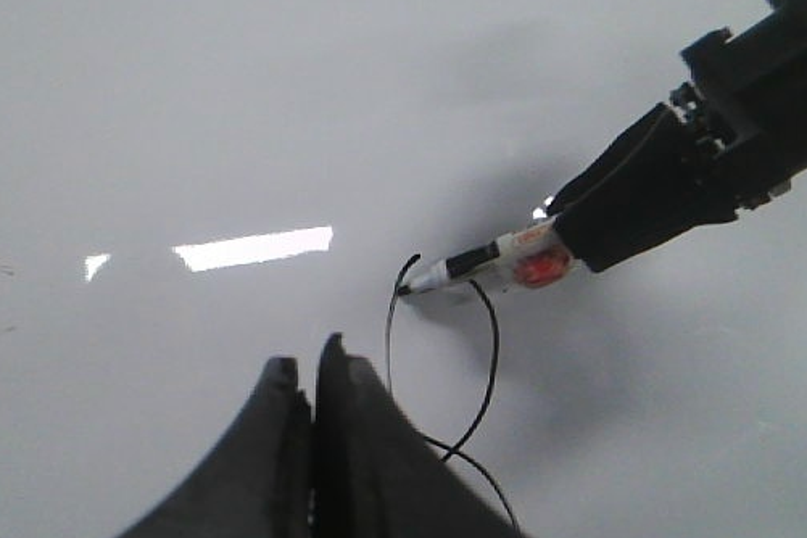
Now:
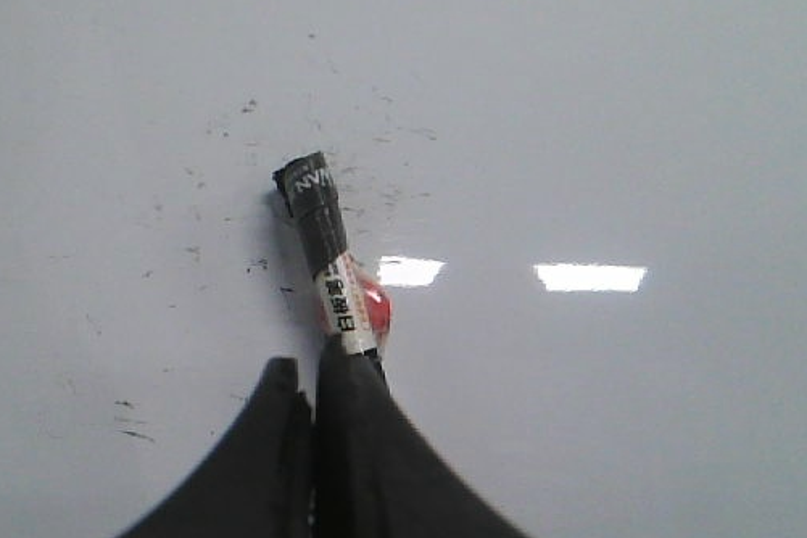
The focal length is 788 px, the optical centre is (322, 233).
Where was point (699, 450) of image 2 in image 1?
hidden
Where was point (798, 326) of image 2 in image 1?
hidden
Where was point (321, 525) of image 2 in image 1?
on the gripper
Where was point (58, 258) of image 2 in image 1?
out of view
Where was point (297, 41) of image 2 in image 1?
out of view
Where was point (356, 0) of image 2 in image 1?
out of view
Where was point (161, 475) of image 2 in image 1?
out of view
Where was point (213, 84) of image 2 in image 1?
out of view
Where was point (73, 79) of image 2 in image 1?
out of view
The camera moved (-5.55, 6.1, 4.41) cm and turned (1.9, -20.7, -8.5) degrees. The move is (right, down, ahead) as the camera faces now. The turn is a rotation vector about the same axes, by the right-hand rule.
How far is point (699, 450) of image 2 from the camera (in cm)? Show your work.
In image 1: hidden, so can't triangulate
Depth ≈ 32.8 cm
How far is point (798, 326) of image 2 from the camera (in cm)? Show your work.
In image 1: hidden, so can't triangulate
Depth ≈ 33.2 cm
